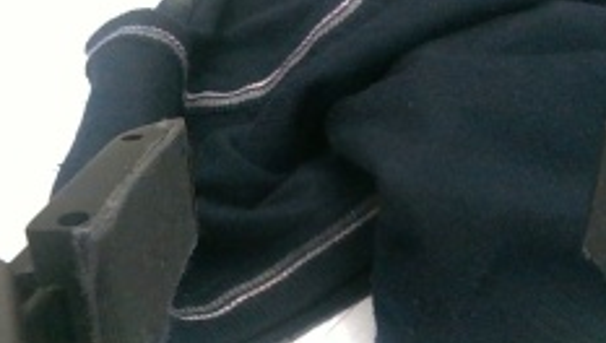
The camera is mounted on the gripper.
The distance from the camera to the spot at pixel column 461, row 74 is 208 mm.
In this image, the depth of the spot at pixel column 6, row 68 is roughly 291 mm.
The estimated depth of the garment at column 482, row 120 from the camera is 195 mm.
Along the camera's viewing axis, the spot at pixel column 27, row 139 is 266 mm out.
The distance separating the spot at pixel column 274, row 297 and the garment at column 482, row 120 is roughly 101 mm.
Of the spot at pixel column 274, row 297 and the spot at pixel column 602, row 292, the one sitting further away is the spot at pixel column 274, row 297.
